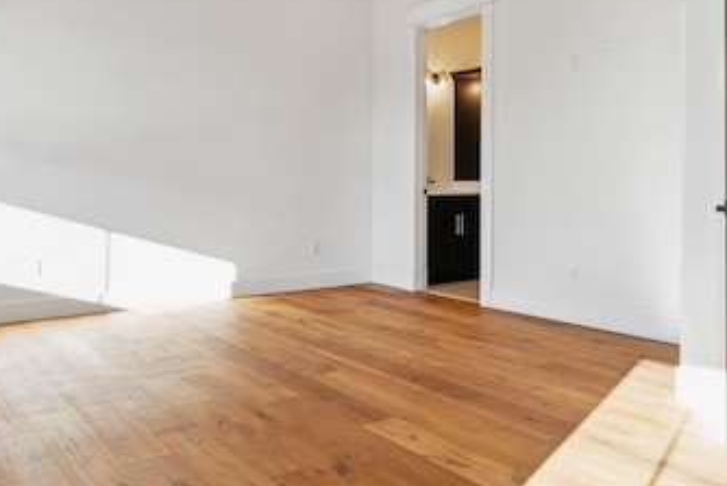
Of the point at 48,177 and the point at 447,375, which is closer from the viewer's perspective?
the point at 447,375

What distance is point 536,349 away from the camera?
12.6ft

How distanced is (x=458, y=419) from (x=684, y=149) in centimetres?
143

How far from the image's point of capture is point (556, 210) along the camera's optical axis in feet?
15.5

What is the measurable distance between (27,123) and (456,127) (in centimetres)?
493

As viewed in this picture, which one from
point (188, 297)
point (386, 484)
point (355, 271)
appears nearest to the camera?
point (386, 484)

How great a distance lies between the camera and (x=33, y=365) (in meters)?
3.49

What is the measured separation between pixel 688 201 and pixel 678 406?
88 centimetres

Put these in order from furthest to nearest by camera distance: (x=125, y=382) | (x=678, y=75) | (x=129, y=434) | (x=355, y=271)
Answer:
1. (x=355, y=271)
2. (x=678, y=75)
3. (x=125, y=382)
4. (x=129, y=434)

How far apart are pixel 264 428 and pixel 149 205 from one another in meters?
2.95

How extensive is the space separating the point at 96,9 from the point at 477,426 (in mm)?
4018

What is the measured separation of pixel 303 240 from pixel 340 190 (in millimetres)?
613

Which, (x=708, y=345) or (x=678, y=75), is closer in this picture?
(x=708, y=345)

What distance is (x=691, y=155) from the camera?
2.65 metres

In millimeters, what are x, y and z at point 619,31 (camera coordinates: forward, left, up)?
(4249, -1653, 1370)

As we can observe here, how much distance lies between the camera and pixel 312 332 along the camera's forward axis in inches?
168

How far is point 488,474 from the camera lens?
217 centimetres

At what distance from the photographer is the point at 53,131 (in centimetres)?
459

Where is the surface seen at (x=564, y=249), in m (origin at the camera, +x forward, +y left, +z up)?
(4.66, -1.41, -0.04)

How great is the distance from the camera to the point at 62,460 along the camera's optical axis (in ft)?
7.43

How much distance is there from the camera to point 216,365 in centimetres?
349

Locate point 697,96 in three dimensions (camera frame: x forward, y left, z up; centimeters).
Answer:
(259, -131, 58)

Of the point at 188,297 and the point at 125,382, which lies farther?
the point at 188,297
